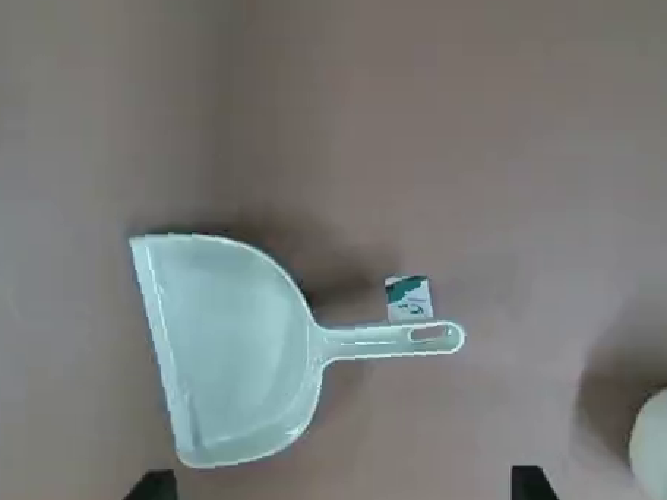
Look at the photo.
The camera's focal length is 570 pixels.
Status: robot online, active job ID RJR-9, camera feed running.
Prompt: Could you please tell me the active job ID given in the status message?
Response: The active job ID is RJR-9.

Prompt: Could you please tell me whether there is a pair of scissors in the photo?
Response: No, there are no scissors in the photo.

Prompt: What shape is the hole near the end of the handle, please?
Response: An elongated oval

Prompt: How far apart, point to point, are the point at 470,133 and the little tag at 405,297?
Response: Approx. 6.6 inches.

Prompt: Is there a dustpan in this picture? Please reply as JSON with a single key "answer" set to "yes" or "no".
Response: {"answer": "yes"}

